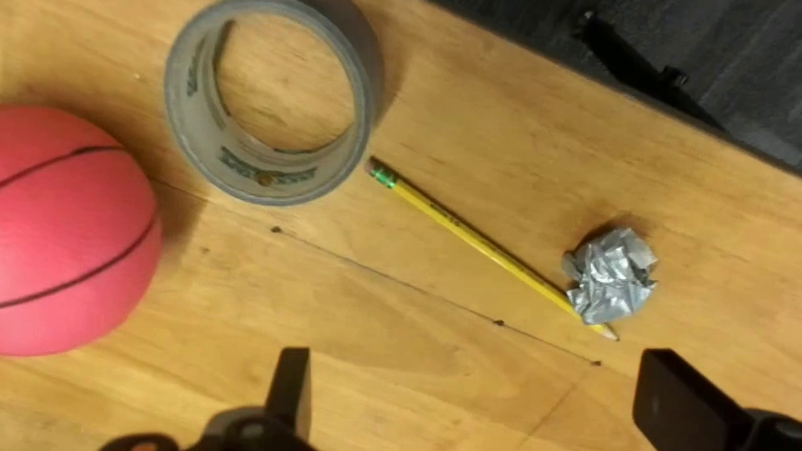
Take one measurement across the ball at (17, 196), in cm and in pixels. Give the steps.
Physical span: about 11.0 cm
Edges: (17, 105), (17, 354)
Span in pixels = 354 - 105 = 249 px
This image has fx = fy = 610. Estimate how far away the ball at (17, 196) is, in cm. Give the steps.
Depth = focal length * physical span / span in pixels = 610 * 11.0 / 249 = 26.9 cm
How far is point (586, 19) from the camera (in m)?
1.070
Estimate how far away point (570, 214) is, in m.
0.324
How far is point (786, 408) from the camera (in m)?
0.382
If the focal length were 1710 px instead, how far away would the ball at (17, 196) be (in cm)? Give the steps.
Depth = focal length * physical span / span in pixels = 1710 * 11.0 / 249 = 75.5 cm
